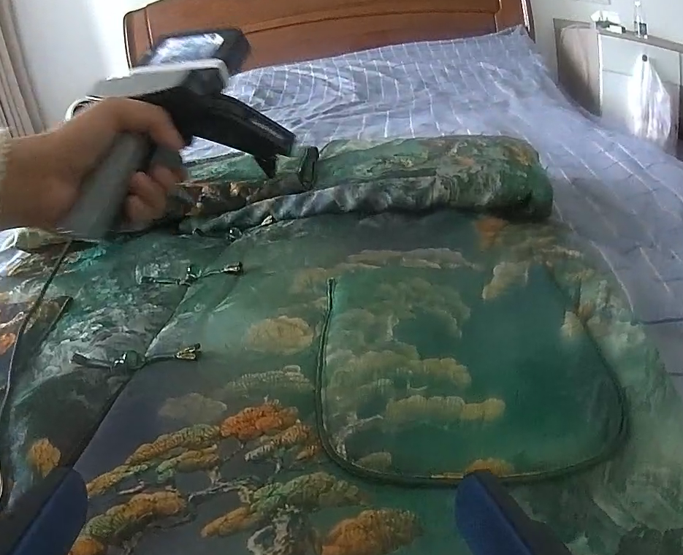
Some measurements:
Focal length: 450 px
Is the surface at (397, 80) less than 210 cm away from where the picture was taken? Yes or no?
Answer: yes
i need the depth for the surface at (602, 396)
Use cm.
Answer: Looks like 17.1 cm.
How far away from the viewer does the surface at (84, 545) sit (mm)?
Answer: I'd estimate 118 mm.
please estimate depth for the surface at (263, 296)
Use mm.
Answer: 266 mm, roughly.
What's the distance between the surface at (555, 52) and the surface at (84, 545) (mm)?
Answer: Looks like 2300 mm.
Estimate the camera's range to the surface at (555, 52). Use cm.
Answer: That's 175.6 cm.
